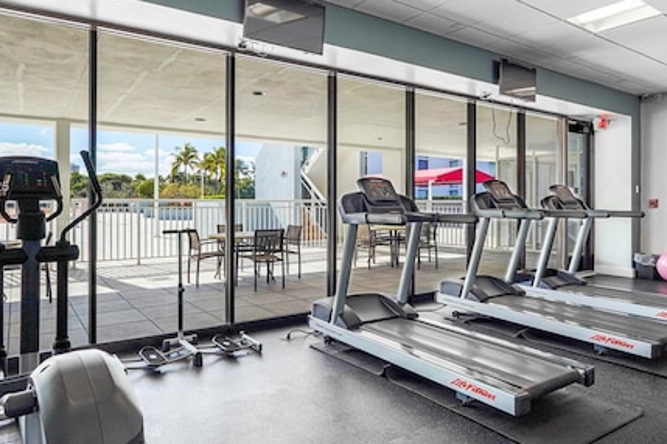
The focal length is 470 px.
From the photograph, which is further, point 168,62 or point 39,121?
point 39,121

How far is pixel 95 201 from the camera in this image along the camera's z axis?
2.97m

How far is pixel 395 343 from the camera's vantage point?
138 inches

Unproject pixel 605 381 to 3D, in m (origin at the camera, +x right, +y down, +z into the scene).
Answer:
(1.87, 1.09, 3.48)

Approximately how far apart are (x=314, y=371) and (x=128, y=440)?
2135 millimetres

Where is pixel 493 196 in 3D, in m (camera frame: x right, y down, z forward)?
(1.64, -0.28, 4.98)

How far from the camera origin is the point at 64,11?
329cm

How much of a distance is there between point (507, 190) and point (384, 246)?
3.45 metres

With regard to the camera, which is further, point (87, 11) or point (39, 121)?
point (39, 121)

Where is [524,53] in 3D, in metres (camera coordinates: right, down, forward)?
(2.28, -2.04, 5.70)

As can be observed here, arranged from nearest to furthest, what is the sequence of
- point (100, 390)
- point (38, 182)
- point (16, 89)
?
point (100, 390) → point (38, 182) → point (16, 89)

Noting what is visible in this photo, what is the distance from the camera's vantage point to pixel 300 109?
25.6 ft

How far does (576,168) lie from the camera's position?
8.28 meters

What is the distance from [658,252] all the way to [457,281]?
15.5 ft

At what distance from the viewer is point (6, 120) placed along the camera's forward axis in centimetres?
847

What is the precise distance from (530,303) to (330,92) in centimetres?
295

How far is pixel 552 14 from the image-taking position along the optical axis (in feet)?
14.6

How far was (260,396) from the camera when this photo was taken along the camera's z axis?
3.06m

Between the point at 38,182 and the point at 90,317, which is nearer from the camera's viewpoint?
the point at 38,182

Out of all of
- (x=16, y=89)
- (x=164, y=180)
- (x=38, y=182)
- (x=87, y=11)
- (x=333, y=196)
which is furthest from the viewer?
(x=164, y=180)

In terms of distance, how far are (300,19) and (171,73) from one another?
8.50 feet

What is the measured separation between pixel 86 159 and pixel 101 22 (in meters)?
1.57

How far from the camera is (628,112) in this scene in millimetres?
7660
